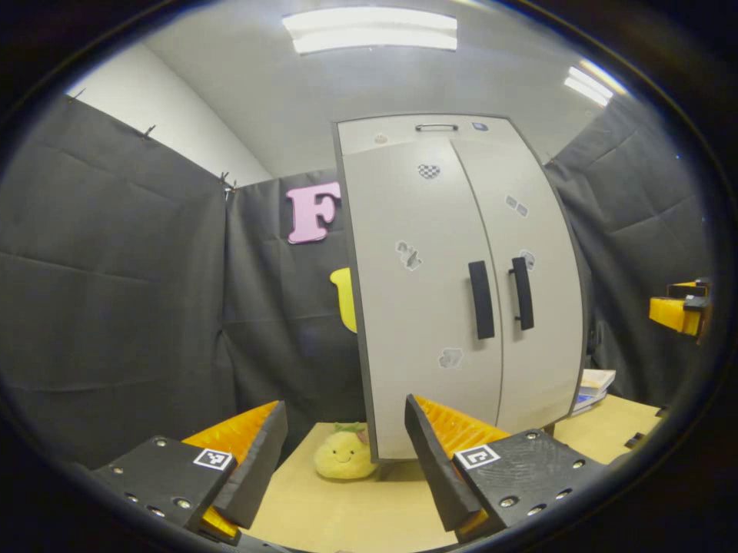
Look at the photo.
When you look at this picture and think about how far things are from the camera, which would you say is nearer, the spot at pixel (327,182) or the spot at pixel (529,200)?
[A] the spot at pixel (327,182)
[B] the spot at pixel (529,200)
[B] the spot at pixel (529,200)

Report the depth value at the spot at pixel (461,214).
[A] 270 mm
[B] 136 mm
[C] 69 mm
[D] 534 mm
[D] 534 mm

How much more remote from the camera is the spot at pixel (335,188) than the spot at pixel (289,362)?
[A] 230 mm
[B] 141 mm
[A] 230 mm

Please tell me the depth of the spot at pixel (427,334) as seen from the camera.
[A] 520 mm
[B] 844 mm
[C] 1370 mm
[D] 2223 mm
[A] 520 mm

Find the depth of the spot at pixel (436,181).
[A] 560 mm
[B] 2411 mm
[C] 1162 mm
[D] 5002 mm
[A] 560 mm

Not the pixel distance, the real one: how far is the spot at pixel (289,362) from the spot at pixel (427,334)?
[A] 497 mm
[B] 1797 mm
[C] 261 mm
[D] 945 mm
[D] 945 mm

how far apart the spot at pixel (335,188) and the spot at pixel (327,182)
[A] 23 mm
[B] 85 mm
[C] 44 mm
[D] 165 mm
[B] 85 mm

